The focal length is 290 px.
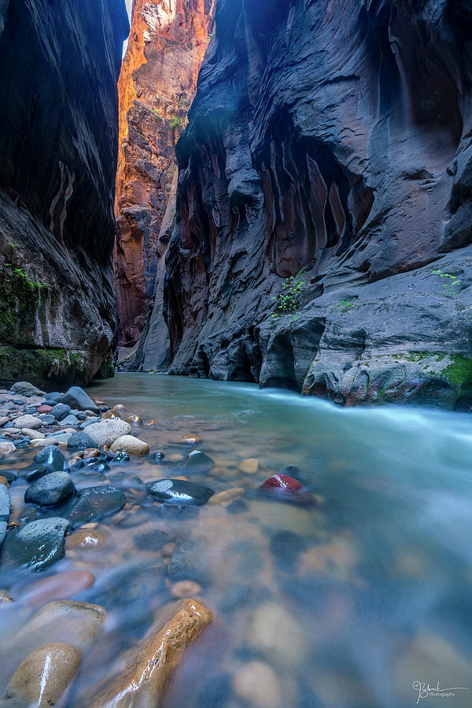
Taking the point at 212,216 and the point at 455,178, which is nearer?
the point at 455,178

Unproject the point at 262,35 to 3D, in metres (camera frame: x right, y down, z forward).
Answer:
(1.21, -14.56, 13.21)

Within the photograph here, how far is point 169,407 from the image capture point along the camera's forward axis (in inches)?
188

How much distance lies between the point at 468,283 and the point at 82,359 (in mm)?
6882

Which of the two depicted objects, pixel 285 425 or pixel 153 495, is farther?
pixel 285 425

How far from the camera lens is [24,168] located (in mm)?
6062

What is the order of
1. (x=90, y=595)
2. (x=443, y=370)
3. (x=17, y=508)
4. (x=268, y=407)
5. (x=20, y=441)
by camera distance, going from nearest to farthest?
1. (x=90, y=595)
2. (x=17, y=508)
3. (x=20, y=441)
4. (x=443, y=370)
5. (x=268, y=407)

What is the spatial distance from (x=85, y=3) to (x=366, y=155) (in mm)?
9182

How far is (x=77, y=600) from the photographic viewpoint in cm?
97

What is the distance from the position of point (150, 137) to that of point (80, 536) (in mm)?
43596

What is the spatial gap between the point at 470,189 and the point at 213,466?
6.36 meters

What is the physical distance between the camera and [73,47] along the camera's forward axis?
7445 mm

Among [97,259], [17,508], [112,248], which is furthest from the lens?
[112,248]

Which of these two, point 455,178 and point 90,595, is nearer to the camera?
point 90,595

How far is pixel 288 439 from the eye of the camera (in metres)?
2.80

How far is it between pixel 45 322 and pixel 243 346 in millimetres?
7293

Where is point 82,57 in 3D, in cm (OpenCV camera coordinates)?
(-425, -819, 798)

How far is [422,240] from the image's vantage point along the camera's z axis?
19.4 ft

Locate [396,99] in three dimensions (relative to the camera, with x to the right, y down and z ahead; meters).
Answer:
(4.18, -6.62, 7.51)

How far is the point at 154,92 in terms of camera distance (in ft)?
118

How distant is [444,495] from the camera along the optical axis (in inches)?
66.7

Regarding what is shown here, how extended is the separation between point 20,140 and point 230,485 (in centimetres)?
781

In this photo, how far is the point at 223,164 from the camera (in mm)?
16219
